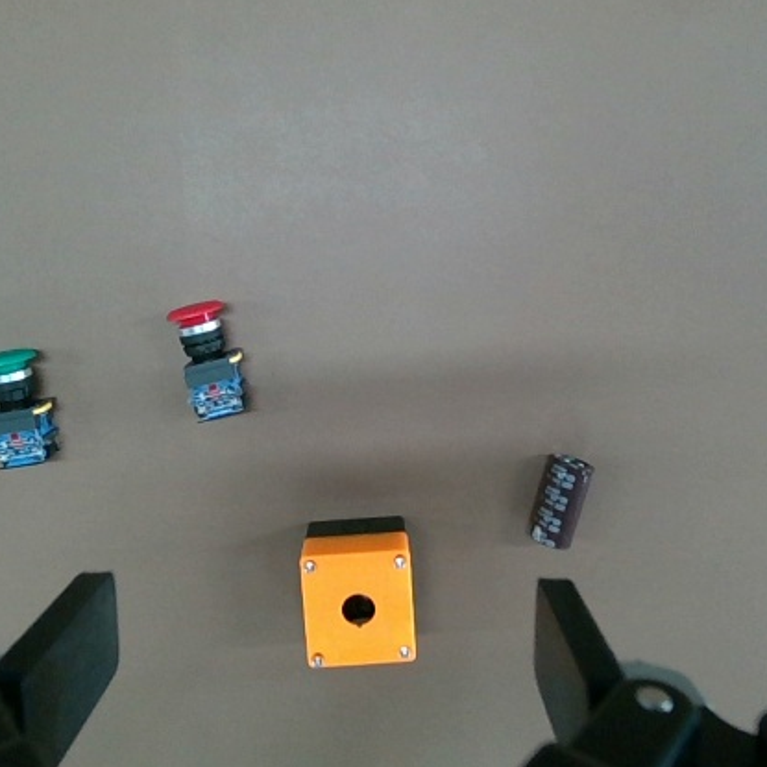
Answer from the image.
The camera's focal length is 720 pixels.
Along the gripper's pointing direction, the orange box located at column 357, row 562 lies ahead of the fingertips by 29.3 centimetres.
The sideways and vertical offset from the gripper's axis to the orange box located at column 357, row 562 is 0.1 centimetres to the left and 12.4 centimetres down.
